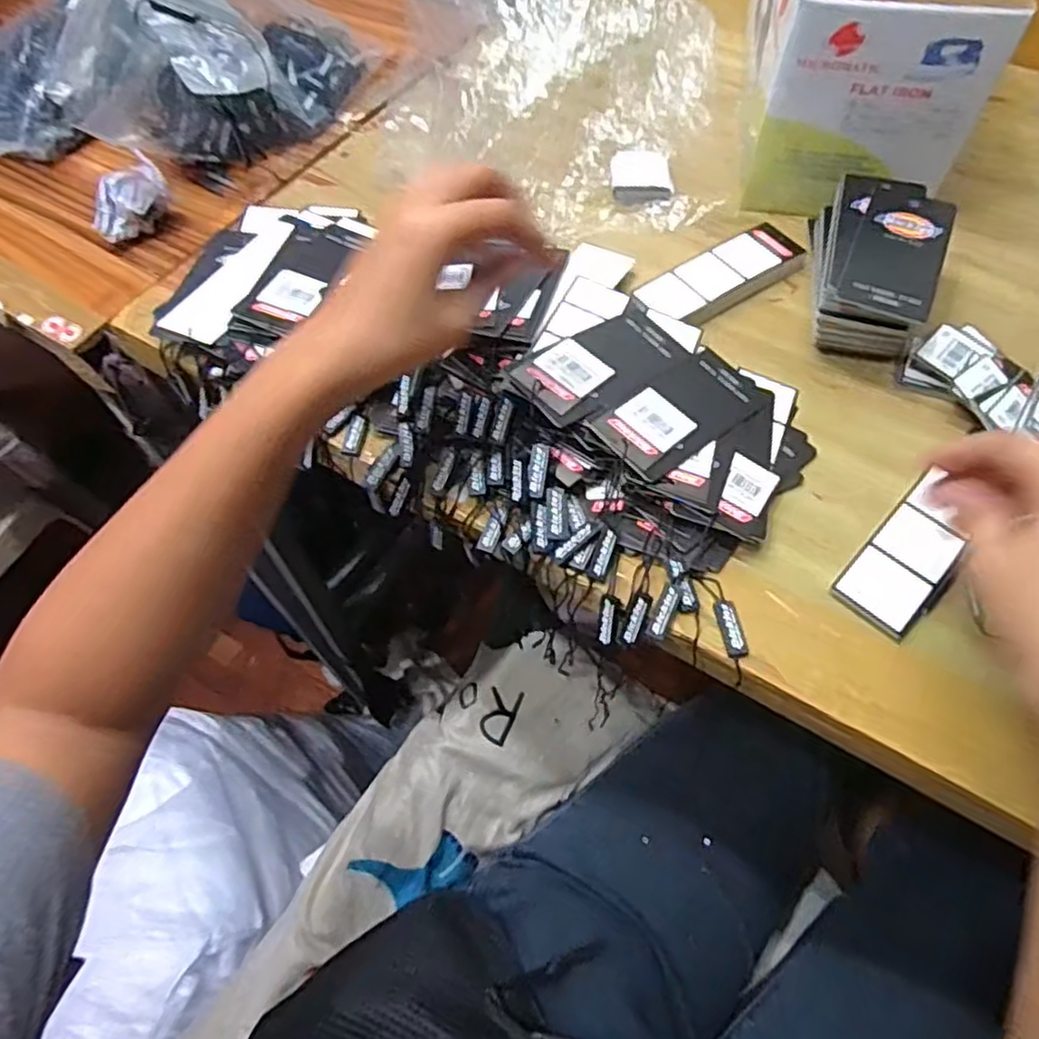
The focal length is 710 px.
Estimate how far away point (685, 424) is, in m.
0.39
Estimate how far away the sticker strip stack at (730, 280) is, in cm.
45.9
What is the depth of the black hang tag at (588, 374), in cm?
39.6
